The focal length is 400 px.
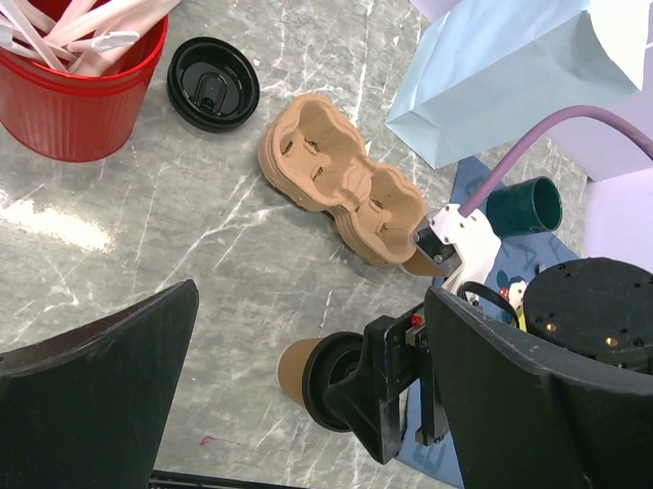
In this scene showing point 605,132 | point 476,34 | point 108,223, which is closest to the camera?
point 108,223

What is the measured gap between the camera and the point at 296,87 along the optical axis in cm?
49.0

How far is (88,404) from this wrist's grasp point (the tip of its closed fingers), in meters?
0.081

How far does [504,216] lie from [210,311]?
0.486 m

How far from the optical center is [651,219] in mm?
811

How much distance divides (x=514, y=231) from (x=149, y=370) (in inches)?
25.55

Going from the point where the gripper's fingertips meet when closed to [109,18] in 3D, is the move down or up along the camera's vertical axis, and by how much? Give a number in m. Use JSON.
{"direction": "up", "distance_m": 0.161}

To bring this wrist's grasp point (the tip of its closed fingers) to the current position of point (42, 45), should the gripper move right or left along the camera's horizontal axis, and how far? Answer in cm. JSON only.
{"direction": "left", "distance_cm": 15.1}

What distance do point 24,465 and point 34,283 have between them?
31.3cm

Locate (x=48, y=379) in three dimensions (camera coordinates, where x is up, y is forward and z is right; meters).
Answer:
(-0.024, 0.071, -0.050)

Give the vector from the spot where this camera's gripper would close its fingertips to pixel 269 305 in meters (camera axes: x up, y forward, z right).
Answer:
(-0.045, 0.284, -0.054)

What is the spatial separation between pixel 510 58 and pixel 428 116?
0.427ft

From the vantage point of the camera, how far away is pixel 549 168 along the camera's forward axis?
0.821 m

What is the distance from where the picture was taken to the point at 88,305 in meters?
0.340

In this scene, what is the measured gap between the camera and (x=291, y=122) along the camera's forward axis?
0.393 meters

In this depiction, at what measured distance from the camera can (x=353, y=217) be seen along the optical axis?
1.396ft

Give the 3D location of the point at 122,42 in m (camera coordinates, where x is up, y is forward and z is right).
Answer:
(0.129, 0.248, -0.127)

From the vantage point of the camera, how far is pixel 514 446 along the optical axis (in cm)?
7.9

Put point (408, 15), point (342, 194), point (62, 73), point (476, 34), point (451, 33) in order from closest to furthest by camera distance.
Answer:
point (62, 73), point (342, 194), point (476, 34), point (451, 33), point (408, 15)

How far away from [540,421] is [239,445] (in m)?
0.386

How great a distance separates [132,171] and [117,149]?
0.075 feet

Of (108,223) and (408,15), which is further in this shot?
(408,15)

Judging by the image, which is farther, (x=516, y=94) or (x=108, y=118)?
(x=516, y=94)

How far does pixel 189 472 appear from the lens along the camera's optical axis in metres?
0.367

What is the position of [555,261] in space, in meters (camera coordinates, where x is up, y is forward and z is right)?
(-0.028, 0.776, 0.451)

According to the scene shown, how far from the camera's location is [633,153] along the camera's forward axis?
0.822 metres

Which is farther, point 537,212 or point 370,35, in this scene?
point 537,212
